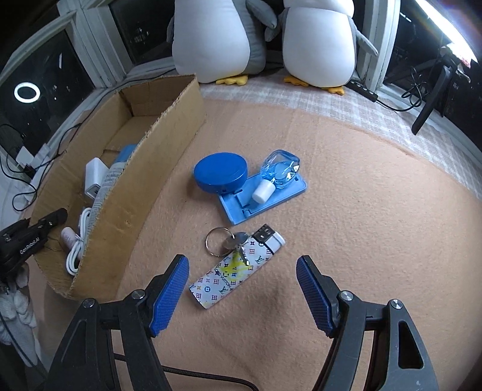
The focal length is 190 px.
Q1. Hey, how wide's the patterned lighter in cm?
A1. 2.3 cm.

